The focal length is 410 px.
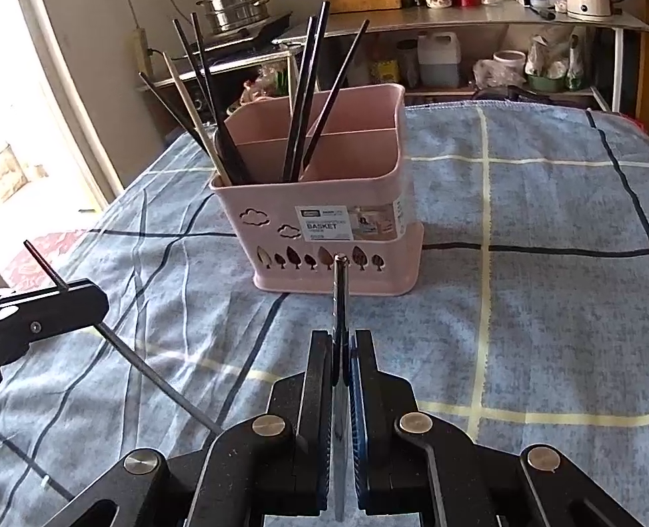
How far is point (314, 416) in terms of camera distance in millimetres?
85

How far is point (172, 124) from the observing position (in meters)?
1.651

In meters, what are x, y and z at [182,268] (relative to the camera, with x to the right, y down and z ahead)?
(-0.149, 0.007, 0.415)

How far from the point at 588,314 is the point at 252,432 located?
10.74 inches

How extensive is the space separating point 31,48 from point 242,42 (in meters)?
0.808

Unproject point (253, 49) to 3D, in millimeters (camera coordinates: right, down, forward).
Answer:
(-250, -734, 1266)

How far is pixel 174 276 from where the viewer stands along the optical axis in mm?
408

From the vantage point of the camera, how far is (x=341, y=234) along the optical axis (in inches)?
11.91

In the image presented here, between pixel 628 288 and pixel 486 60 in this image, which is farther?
pixel 486 60

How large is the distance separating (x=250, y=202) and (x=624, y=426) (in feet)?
1.000

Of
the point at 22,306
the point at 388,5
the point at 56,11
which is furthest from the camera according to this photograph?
the point at 388,5

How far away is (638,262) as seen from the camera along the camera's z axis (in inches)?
10.69

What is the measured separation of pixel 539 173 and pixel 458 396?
27.9 centimetres

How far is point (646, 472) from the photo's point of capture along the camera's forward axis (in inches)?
6.40

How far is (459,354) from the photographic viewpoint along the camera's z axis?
26.7cm

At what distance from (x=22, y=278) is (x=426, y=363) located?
2.410m

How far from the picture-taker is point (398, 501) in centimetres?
6.7

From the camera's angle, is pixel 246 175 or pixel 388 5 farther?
pixel 388 5

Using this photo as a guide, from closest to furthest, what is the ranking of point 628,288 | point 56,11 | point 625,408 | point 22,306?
1. point 22,306
2. point 625,408
3. point 628,288
4. point 56,11

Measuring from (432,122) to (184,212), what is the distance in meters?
0.348

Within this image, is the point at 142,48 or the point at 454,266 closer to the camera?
the point at 454,266

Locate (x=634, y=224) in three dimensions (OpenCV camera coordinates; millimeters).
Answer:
(288, -32, 302)

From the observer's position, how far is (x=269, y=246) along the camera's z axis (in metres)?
0.336
